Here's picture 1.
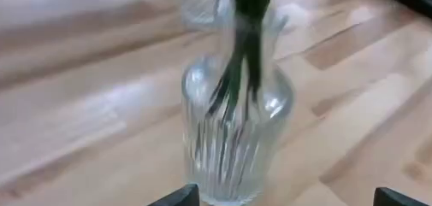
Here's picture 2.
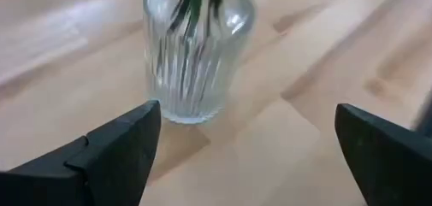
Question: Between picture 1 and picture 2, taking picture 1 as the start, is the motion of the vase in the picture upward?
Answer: Yes

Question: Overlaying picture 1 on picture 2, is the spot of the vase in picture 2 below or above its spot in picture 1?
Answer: Above

